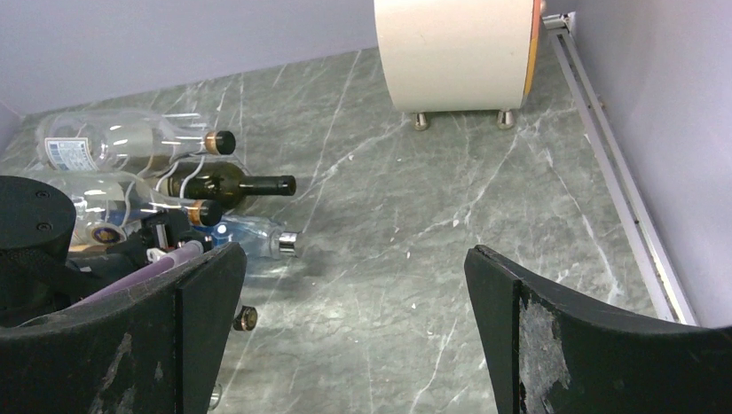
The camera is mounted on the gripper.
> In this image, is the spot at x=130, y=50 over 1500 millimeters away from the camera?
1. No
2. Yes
1
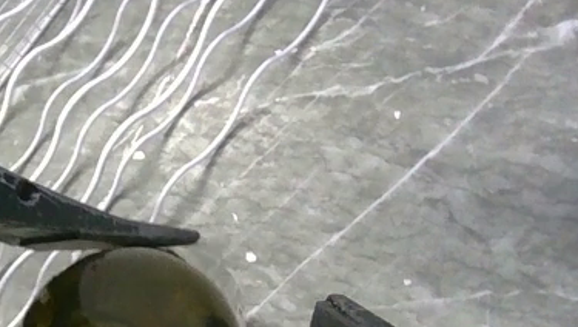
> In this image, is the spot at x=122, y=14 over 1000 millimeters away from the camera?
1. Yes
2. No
2
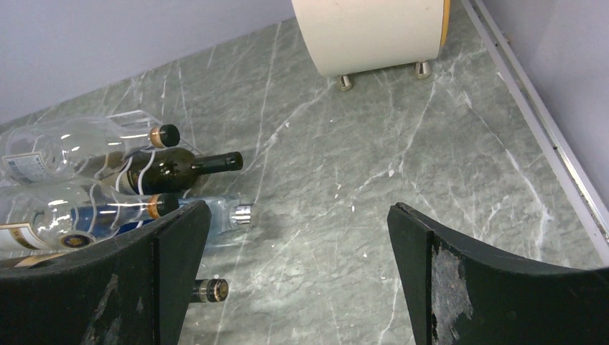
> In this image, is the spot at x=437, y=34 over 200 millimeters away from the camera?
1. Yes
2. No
1
